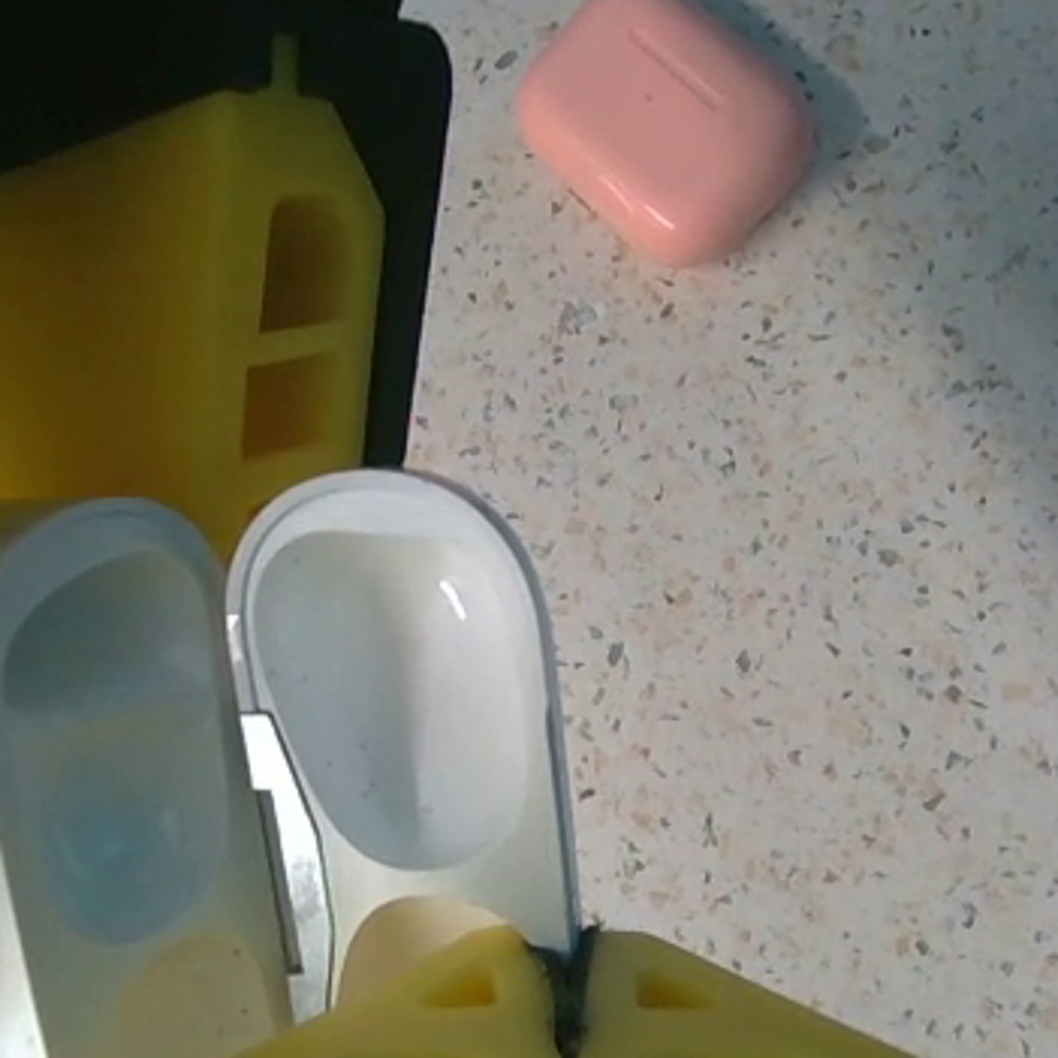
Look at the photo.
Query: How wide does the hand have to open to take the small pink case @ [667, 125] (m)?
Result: 0.058 metres
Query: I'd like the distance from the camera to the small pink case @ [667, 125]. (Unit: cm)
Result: 23.3 centimetres
